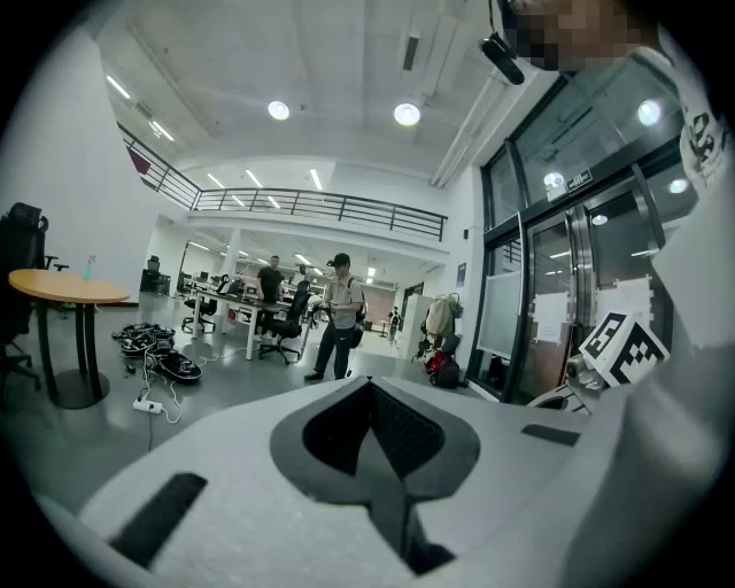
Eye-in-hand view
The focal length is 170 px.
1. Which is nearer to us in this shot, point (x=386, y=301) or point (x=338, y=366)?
point (x=338, y=366)
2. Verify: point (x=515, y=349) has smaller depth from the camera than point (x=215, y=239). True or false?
true
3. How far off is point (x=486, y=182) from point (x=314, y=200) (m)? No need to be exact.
4.2 m
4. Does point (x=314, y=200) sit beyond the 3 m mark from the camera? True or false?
true
